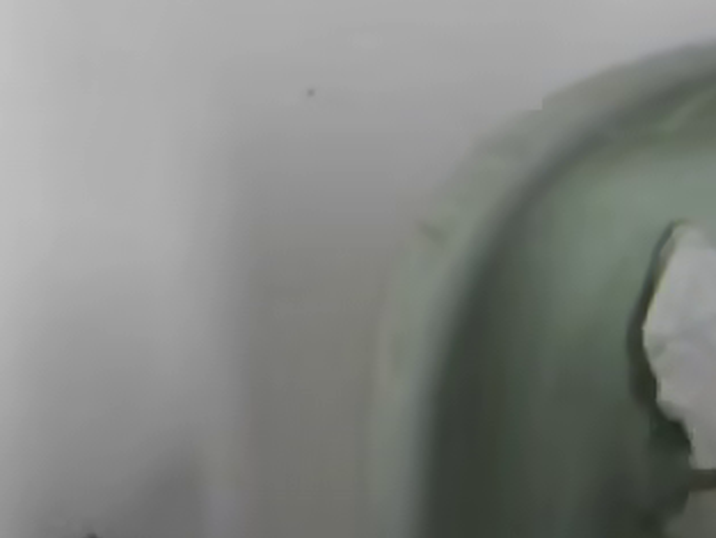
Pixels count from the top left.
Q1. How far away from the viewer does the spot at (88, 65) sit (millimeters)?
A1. 138 mm or so.

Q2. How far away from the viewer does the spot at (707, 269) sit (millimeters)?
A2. It's about 149 mm away.

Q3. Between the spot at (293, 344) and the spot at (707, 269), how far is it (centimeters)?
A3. Roughly 5.6 cm.

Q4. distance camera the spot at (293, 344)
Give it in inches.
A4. The spot at (293, 344) sits about 5.8 in away.

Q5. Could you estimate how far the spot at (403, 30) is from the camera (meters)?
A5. Approximately 0.143 m.

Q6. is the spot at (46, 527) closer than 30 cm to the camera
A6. Yes.

